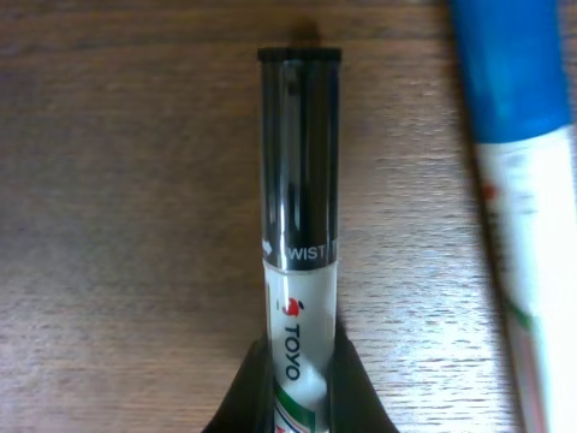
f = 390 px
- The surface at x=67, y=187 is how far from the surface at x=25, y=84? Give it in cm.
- 2.2 cm
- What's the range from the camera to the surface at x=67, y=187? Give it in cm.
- 8.7 cm
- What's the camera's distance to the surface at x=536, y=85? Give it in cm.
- 6.8 cm
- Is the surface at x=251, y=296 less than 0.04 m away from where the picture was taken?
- nope
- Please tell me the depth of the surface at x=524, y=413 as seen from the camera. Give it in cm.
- 10.2 cm
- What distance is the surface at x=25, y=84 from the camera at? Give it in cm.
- 8.0 cm
